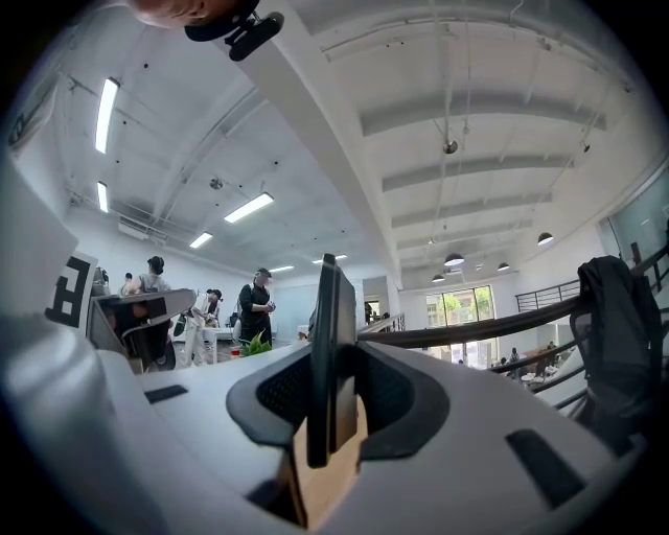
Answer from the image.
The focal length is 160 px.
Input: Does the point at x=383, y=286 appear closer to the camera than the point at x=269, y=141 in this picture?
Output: No
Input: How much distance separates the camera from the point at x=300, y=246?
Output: Approximately 6.35 metres
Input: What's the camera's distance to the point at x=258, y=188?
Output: Approximately 3.21 metres
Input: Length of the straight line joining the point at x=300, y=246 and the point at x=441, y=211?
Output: Approximately 5.22 metres
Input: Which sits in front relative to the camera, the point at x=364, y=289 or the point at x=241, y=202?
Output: The point at x=241, y=202
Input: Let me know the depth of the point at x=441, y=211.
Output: Approximately 4.10 metres
